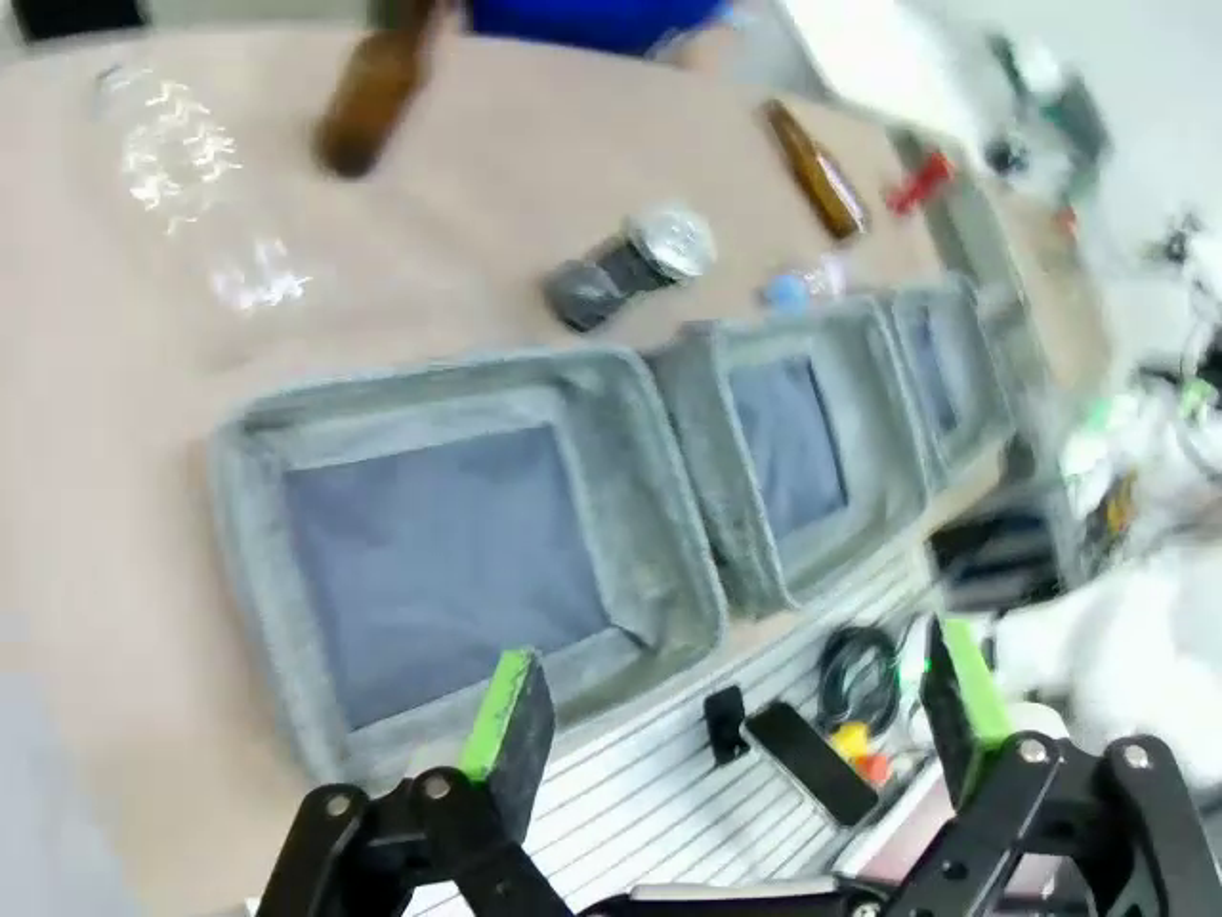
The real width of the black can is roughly 4.6 centimetres.
